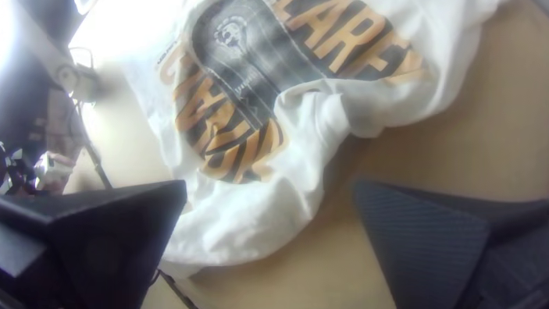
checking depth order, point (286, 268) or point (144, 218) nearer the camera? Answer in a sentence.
Point (144, 218) is nearer.
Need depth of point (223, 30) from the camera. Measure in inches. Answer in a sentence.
I'd say 15.5 in.
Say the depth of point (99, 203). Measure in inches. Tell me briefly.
Looks like 2.3 in.
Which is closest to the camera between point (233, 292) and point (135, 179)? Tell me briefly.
Point (233, 292), I think.
